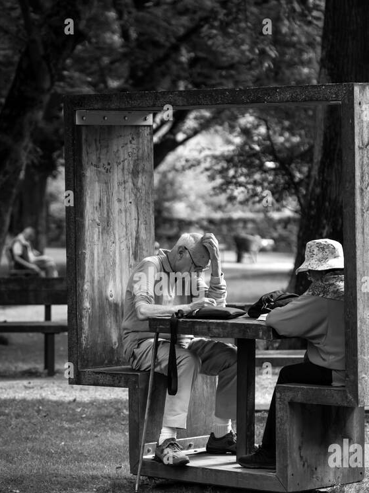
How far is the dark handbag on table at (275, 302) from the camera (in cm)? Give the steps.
Edges: (247, 315), (295, 293)
True size: about 31.9 cm
Apparent size = sqrt((295 - 247)^2 + (315 - 293)^2) = 53 px
Focal length: about 1280 px
Depth = focal length * true size / apparent size = 1280 * 31.9 / 53 = 770.4 cm
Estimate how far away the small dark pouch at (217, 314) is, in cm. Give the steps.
Edges: (184, 315), (246, 314)
True size: about 37.5 cm
Apparent size = sqrt((246 - 184)^2 + (315 - 314)^2) = 62 px
Depth = focal length * true size / apparent size = 1280 * 37.5 / 62 = 774.2 cm
